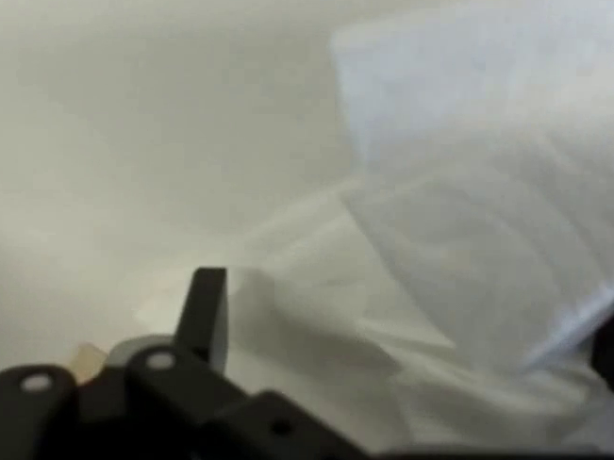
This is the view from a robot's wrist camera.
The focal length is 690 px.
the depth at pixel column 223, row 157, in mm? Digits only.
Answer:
161
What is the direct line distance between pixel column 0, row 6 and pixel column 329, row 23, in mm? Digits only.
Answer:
76
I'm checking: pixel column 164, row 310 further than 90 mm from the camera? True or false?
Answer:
True
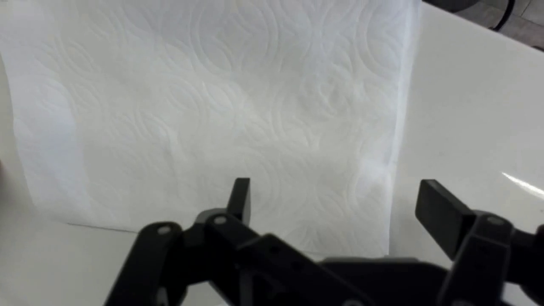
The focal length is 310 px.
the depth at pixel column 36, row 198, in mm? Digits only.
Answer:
266
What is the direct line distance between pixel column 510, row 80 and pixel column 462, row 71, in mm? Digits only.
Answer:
27
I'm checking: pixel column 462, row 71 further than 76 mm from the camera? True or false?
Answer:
True
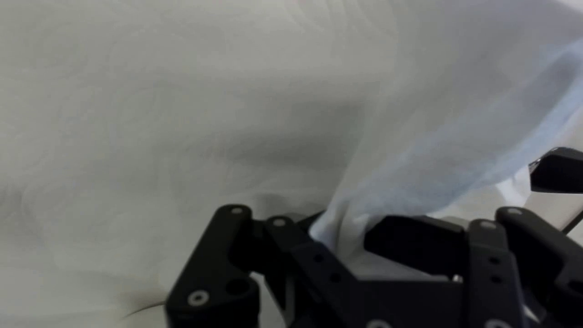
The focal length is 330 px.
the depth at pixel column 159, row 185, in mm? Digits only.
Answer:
209
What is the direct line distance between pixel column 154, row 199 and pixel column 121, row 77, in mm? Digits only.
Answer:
85
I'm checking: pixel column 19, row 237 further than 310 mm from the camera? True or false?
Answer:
False
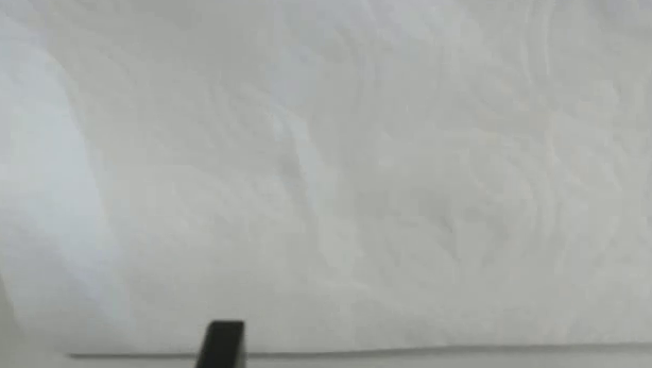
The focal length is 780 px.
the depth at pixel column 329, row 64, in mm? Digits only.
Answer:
263
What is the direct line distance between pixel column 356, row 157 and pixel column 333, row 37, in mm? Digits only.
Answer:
41
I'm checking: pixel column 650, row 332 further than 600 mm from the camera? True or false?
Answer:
False
